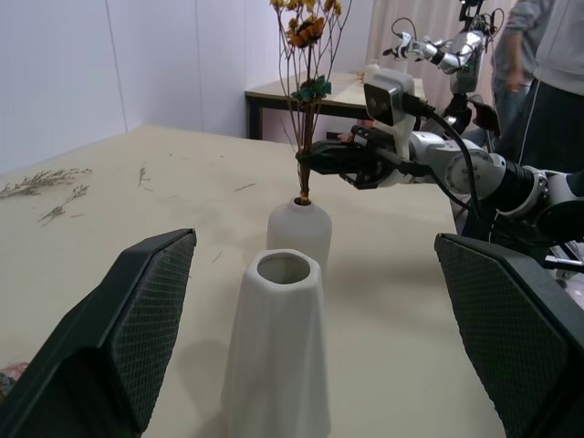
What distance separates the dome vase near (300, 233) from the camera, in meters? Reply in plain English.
The camera is separated from the dome vase near (300, 233) by 0.36 m.
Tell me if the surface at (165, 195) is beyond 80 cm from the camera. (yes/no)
No.
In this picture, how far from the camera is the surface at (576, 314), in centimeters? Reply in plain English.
The surface at (576, 314) has a depth from the camera of 6 cm.
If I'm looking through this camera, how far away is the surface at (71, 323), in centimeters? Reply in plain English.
The estimated depth of the surface at (71, 323) from the camera is 6 cm.
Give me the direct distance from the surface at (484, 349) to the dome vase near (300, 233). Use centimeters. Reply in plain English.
The direct distance between the surface at (484, 349) and the dome vase near (300, 233) works out to 29 cm.
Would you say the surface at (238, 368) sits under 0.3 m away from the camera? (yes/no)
Yes.
